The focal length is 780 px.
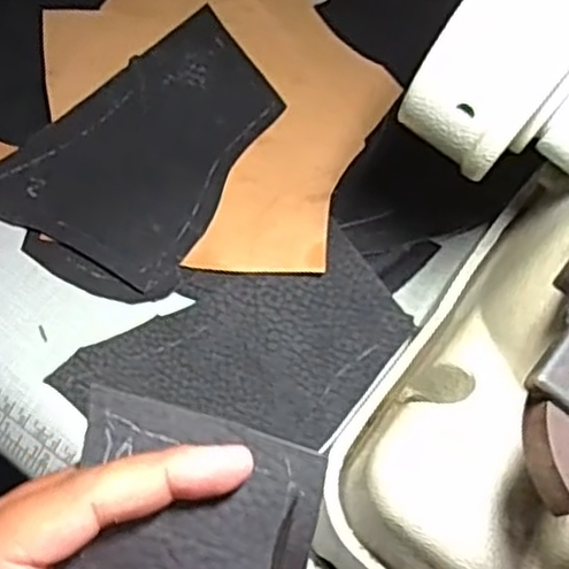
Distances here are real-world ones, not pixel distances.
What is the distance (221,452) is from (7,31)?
31.5 centimetres

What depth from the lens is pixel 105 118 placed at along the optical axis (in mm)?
427

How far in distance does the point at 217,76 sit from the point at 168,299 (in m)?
0.131

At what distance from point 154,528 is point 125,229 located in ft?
0.680

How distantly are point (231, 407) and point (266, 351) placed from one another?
0.116ft

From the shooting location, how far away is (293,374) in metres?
0.406

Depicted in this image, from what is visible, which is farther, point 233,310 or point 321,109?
point 321,109

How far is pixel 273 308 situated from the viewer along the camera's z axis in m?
0.414

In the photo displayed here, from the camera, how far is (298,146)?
0.445 m

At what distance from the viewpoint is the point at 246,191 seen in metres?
0.430

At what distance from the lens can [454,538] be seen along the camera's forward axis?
11.20 inches

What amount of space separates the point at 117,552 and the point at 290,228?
0.224 meters

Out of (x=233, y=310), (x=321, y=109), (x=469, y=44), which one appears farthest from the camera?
(x=321, y=109)

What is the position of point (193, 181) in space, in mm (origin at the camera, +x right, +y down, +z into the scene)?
(-50, -55, 426)

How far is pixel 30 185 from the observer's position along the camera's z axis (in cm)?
41.0

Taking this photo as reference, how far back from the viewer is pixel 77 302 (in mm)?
400

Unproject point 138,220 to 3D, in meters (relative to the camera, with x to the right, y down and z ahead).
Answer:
(-0.078, -0.034, 0.412)

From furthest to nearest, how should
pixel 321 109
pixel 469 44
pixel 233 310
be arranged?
1. pixel 321 109
2. pixel 233 310
3. pixel 469 44

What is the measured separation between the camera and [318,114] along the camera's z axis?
456mm

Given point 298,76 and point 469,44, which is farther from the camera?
point 298,76

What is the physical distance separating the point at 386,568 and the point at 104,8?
341 mm

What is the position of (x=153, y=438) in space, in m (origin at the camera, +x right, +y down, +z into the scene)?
(-0.041, 0.049, 0.241)
